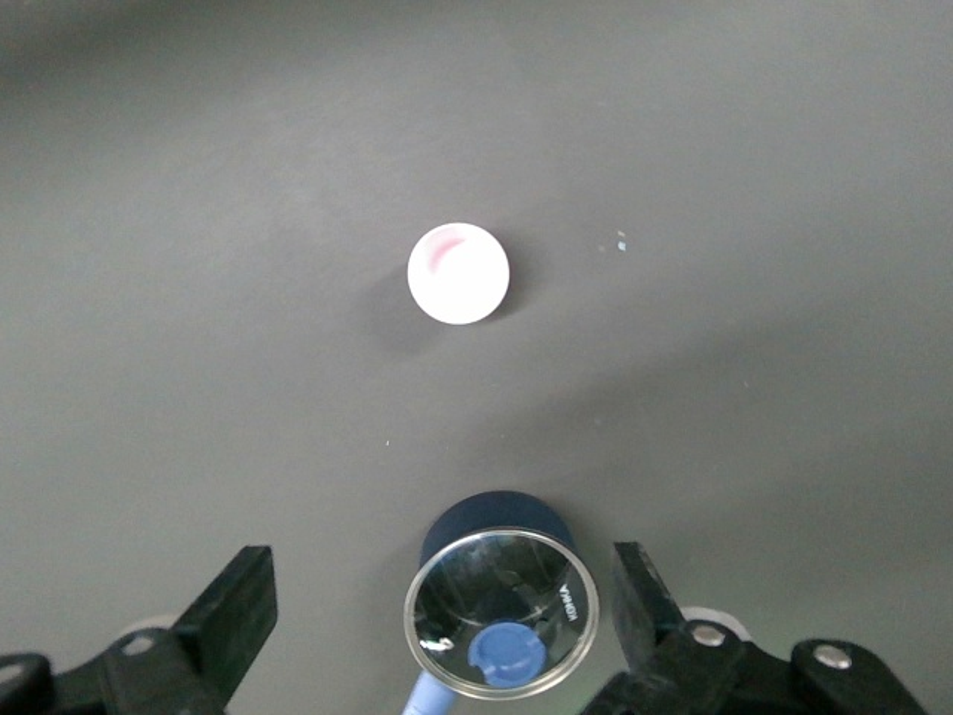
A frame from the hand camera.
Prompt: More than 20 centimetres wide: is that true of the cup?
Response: nope

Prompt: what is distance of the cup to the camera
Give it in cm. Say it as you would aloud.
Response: forty-nine centimetres

